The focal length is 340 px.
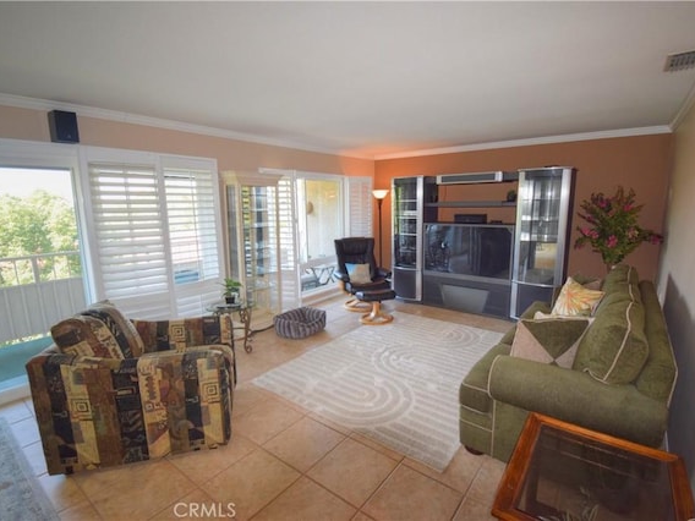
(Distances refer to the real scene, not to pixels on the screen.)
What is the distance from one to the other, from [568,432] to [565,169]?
341cm

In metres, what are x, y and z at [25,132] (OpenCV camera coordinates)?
(-2.49, -0.99, 2.79)

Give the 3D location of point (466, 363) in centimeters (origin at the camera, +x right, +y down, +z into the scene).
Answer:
(116, 100, 325)

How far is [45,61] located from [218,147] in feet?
6.39

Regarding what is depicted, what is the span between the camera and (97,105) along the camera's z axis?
9.85 feet

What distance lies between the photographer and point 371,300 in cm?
443

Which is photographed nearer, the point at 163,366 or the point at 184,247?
the point at 163,366

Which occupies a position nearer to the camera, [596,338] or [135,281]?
[596,338]

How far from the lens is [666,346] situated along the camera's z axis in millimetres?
1633

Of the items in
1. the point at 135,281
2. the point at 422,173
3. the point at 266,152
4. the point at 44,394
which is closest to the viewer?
the point at 44,394

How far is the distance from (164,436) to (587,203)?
481 cm

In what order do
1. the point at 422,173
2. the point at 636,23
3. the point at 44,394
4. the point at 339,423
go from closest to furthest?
the point at 636,23 → the point at 44,394 → the point at 339,423 → the point at 422,173

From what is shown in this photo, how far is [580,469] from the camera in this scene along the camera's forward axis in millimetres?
1320

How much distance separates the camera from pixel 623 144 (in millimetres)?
3955

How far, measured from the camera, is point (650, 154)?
12.5ft

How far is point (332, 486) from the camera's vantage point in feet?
6.24

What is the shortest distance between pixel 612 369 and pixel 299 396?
2.14 m

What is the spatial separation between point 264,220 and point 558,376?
3.58 m

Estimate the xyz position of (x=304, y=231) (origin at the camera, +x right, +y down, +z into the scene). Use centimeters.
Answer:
(-68, -46, 554)

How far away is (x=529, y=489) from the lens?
121cm

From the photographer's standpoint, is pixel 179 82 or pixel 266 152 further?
pixel 266 152

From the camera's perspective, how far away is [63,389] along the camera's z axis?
1.96 metres

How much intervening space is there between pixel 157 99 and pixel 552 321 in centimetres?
330
